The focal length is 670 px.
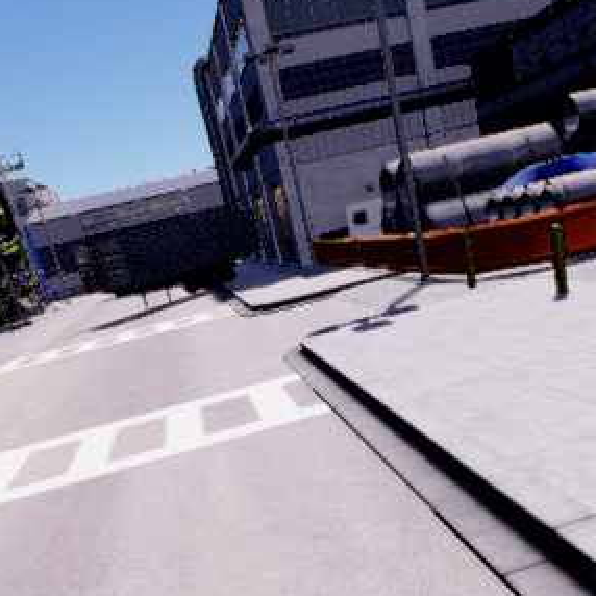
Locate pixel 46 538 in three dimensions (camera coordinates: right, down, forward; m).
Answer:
(-2.68, 2.57, 6.81)

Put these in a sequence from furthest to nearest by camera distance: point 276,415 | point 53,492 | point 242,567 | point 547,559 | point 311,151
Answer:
1. point 311,151
2. point 276,415
3. point 53,492
4. point 242,567
5. point 547,559

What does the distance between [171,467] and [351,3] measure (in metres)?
32.5

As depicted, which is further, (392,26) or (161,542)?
(392,26)

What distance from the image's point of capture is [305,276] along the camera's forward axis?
30.9 meters

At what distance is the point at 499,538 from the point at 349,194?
32.6 m

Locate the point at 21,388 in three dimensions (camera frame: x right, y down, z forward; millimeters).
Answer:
(-7391, 2503, 17870)

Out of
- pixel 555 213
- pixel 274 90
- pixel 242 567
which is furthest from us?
pixel 274 90

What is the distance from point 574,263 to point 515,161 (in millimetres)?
9337

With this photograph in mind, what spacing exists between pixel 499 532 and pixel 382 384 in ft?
13.5

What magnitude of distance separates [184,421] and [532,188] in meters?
13.5

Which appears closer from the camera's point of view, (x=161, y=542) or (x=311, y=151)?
(x=161, y=542)

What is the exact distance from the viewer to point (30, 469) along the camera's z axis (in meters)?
9.66

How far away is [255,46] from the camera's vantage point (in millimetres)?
34958

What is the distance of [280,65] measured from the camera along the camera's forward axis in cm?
3544

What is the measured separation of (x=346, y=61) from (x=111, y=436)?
29421 millimetres

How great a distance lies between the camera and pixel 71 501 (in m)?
7.83

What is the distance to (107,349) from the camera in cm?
2214

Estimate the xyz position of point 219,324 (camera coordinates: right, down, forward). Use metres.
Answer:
(-2.51, 0.95, 21.76)

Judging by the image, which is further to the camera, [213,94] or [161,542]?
[213,94]

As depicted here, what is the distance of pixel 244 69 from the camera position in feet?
131

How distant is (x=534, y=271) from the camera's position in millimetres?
16461

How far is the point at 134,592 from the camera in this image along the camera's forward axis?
204 inches
